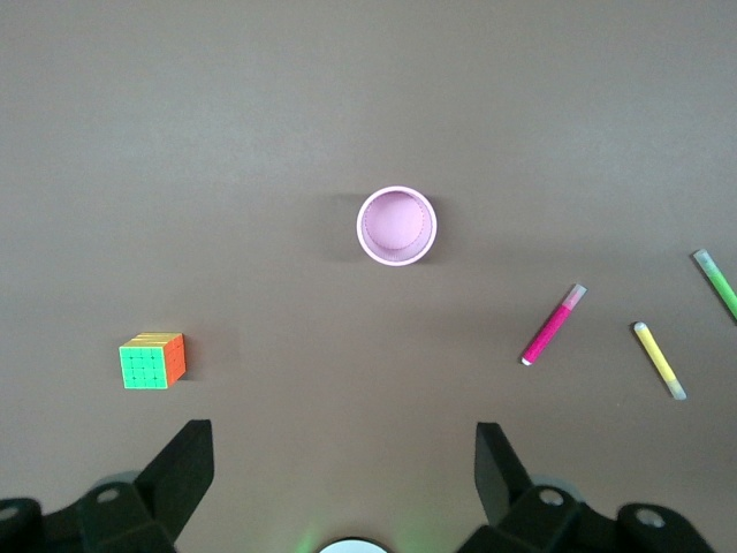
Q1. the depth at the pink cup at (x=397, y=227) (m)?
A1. Approximately 0.598 m

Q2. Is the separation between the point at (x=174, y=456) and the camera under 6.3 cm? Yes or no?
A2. No

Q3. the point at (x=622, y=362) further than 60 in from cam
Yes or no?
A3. No

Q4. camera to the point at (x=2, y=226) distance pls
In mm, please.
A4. Approximately 616 mm

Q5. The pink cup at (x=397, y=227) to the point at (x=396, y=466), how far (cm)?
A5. Approximately 36.0 cm

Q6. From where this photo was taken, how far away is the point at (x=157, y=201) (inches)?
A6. Approximately 23.8 in

